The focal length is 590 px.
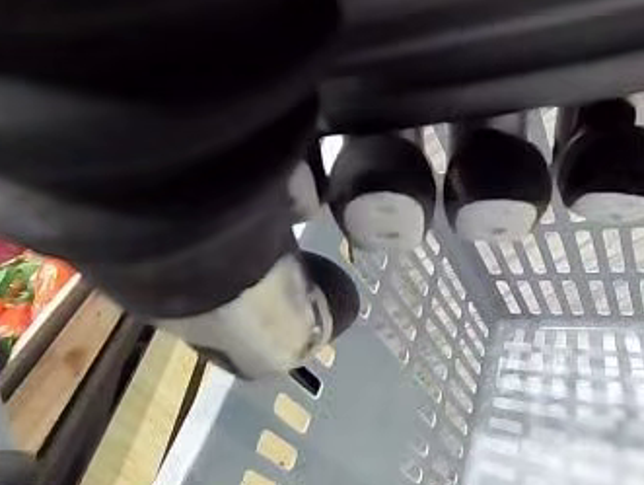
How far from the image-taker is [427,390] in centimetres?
30.9

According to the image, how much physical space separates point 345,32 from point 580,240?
283mm

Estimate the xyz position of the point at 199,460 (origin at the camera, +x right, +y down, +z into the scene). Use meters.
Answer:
(-0.037, 0.067, 0.183)

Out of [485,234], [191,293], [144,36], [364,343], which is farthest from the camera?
[364,343]

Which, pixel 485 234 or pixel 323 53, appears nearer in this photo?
pixel 323 53

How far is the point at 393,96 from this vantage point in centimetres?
8.4

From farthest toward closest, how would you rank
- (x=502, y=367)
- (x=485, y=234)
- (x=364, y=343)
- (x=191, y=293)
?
(x=502, y=367), (x=364, y=343), (x=485, y=234), (x=191, y=293)

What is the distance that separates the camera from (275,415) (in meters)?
0.211

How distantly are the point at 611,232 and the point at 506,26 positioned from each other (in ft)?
0.883

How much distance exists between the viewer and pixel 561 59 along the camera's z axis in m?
0.071

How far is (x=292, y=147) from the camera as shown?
0.211 ft

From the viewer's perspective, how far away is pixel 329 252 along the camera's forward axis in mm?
238

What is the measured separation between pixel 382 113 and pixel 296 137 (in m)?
0.027

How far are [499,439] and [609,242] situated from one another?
133mm

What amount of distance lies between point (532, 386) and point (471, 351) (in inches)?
1.69

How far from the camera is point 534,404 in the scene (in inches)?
13.54

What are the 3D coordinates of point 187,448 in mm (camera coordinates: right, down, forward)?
(-41, 63, 184)

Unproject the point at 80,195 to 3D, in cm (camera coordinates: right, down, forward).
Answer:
(-2.2, -0.4, 5.8)

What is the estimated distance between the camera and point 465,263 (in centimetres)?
34.9

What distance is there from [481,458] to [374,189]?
0.291 metres

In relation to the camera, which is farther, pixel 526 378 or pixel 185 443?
pixel 526 378

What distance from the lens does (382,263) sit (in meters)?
0.281
